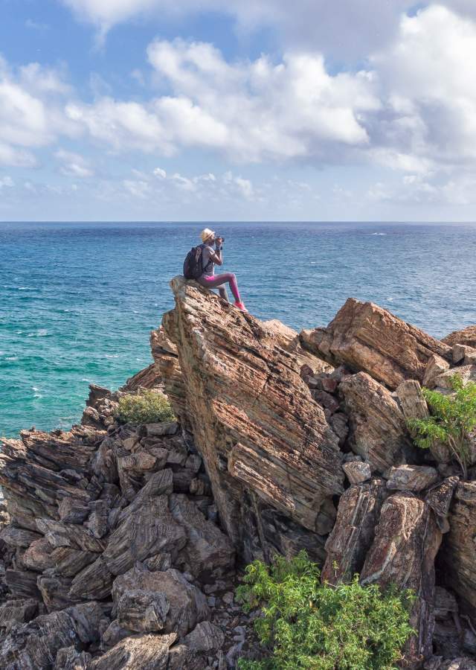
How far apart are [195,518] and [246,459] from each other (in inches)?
155

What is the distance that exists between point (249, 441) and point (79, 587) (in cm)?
754

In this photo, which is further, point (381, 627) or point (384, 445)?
point (384, 445)

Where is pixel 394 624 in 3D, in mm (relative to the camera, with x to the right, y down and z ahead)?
(3792, 6998, 11781)

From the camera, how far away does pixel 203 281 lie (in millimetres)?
18859

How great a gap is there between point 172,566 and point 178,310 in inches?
352

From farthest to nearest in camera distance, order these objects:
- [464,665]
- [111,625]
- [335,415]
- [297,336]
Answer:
1. [297,336]
2. [335,415]
3. [111,625]
4. [464,665]

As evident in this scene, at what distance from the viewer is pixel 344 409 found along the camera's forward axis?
18359 mm

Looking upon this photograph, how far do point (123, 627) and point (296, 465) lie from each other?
7.01m

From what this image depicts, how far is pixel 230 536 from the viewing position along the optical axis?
700 inches

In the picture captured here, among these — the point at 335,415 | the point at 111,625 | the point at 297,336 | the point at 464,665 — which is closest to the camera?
the point at 464,665

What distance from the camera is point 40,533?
65.6ft

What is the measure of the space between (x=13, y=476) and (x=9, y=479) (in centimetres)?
27

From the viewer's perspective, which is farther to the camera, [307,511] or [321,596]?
[307,511]

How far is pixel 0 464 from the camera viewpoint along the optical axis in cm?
2314

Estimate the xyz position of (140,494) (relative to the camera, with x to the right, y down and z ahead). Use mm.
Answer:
(-3648, 5996, 18281)

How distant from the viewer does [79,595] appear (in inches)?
642

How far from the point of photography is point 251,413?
54.2 feet

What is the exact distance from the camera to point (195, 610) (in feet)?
48.6

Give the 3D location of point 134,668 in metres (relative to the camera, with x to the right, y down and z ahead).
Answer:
(-2.66, 8.61, 12.55)

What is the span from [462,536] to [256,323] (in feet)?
31.1

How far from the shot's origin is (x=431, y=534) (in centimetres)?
1385

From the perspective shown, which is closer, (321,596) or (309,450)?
(321,596)
